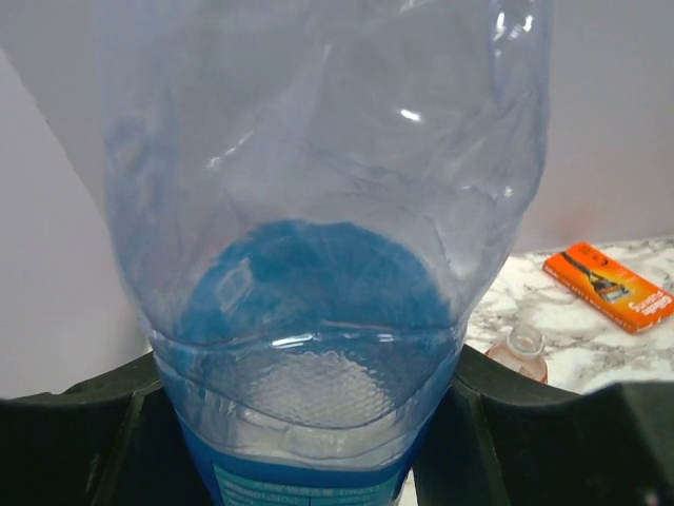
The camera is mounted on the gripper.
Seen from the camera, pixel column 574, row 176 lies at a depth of 0.671 m.
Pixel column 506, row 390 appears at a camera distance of 0.071 m.
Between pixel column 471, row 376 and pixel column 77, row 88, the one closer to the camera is pixel column 471, row 376.
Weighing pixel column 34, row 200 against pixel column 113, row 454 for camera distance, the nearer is pixel column 113, row 454.
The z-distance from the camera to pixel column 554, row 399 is 0.064 m.
